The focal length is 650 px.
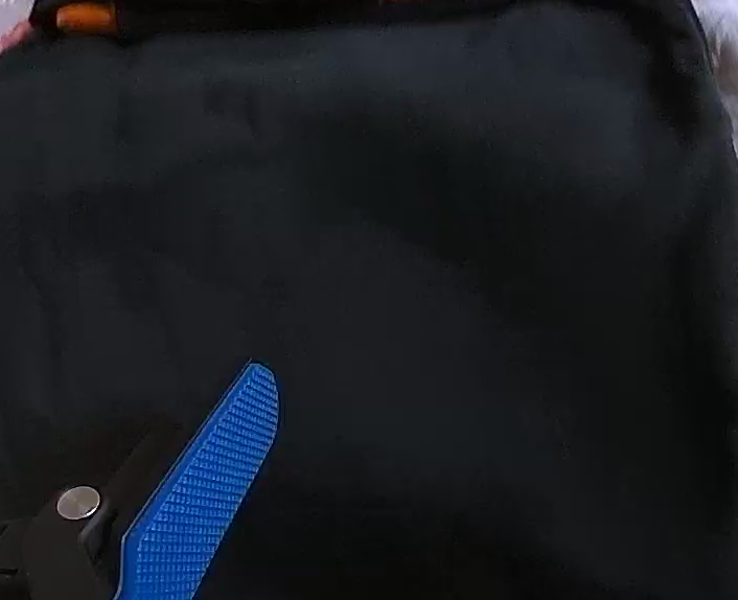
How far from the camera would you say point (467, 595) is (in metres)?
0.140

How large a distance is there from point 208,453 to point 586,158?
14.1 cm

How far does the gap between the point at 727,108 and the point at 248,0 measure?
0.719ft

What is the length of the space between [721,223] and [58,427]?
218 mm

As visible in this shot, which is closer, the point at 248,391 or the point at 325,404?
the point at 248,391

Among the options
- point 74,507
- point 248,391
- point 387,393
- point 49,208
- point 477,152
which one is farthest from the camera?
point 49,208

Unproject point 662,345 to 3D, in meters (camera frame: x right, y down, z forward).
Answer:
(0.074, 0.013, 0.152)

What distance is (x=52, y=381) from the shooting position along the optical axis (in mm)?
208

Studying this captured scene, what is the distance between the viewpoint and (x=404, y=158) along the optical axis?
205 millimetres

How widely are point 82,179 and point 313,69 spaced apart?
0.353ft

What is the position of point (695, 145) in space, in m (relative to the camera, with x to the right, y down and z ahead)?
(0.097, -0.045, 0.170)

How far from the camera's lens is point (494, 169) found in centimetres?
19.1

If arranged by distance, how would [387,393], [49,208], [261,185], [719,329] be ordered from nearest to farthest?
[719,329]
[387,393]
[261,185]
[49,208]

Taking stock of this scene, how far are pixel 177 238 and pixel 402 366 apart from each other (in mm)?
97

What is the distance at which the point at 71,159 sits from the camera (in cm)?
25.6

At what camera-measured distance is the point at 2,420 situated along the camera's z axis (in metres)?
0.210

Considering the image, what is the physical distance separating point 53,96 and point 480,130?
228 mm

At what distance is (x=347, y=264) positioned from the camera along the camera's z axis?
195 mm

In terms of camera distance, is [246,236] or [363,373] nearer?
[363,373]

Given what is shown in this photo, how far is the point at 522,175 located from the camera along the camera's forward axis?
0.187 metres

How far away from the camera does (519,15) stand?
9.11 inches

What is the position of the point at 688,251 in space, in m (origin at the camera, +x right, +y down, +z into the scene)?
(0.085, -0.012, 0.157)

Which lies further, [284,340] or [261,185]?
[261,185]
